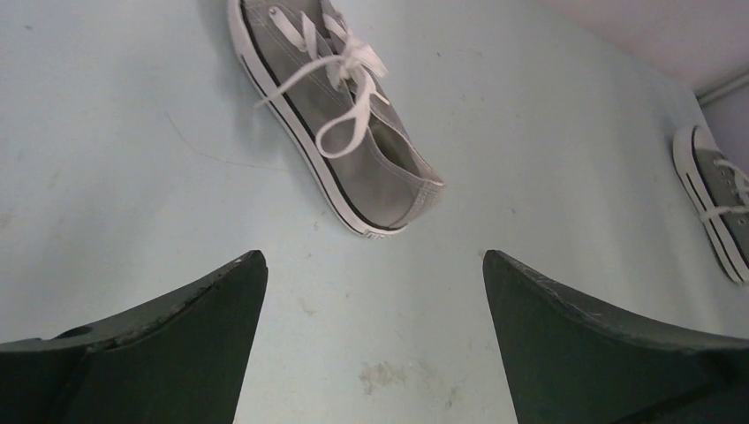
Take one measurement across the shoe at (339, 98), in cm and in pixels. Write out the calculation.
Actual size: about 9.4 cm
Endpoints: (288, 134), (385, 67)
Size in pixels = sqrt((385 - 288)^2 + (134 - 67)^2) = 118 px
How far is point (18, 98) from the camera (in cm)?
22.2
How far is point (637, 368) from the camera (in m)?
0.062
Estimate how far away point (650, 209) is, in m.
0.509
